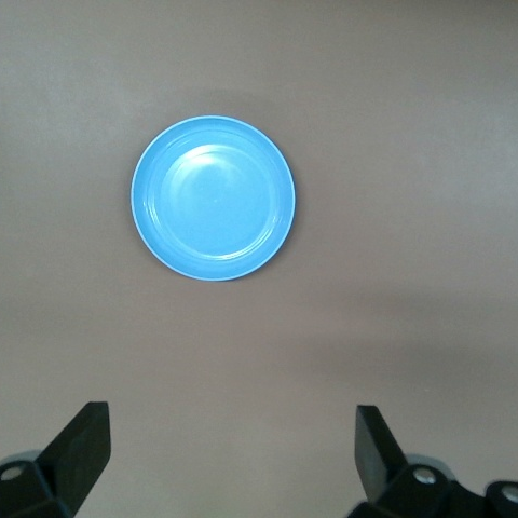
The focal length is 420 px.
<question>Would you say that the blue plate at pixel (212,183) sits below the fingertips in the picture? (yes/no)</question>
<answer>No.</answer>
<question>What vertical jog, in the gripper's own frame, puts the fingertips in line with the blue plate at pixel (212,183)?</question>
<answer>Up: 11.3 cm.</answer>
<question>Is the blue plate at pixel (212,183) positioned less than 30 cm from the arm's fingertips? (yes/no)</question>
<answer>No.</answer>
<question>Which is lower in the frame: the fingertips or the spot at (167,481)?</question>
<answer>The spot at (167,481).</answer>
